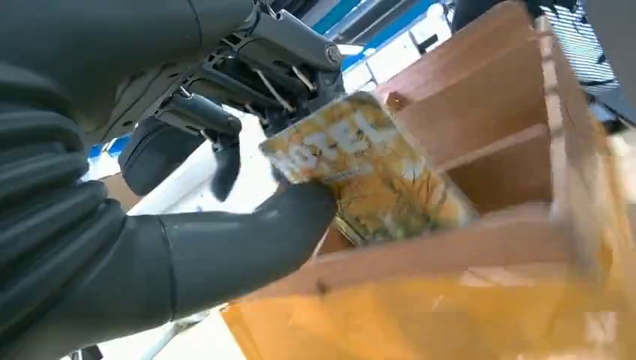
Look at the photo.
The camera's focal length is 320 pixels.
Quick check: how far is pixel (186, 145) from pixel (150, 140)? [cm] 7.0
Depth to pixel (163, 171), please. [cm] 66.7
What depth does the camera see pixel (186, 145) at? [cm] 63.7
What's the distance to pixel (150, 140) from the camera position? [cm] 63.2
